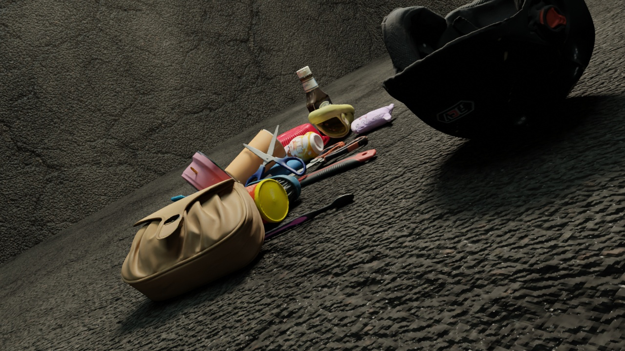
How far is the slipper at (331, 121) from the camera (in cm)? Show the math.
Edges: (308, 118), (354, 118)
Real size across the line of sight ≈ 11.6 cm
Apparent size = 354 - 308 = 46 px
Focal length ≈ 450 px
Distance from the camera = focal length * real size / apparent size = 450 * 11.6 / 46 = 113.5 cm
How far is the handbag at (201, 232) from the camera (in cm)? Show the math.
Edges: (121, 276), (259, 213)
Real size across the line of sight ≈ 21.6 cm
Apparent size = sqrt((259 - 121)^2 + (276 - 213)^2) = 152 px
Distance from the camera = focal length * real size / apparent size = 450 * 21.6 / 152 = 63.9 cm
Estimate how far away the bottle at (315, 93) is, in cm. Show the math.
Edges: (303, 67), (320, 107)
Real size across the line of sight ≈ 12.0 cm
Apparent size = sqrt((320 - 303)^2 + (107 - 67)^2) = 43 px
Distance from the camera = focal length * real size / apparent size = 450 * 12.0 / 43 = 125.6 cm
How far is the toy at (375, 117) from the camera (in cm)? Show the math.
Edges: (350, 126), (393, 107)
Real size across the line of sight ≈ 10.9 cm
Apparent size = sqrt((393 - 350)^2 + (126 - 107)^2) = 47 px
Distance from the camera = focal length * real size / apparent size = 450 * 10.9 / 47 = 104.4 cm
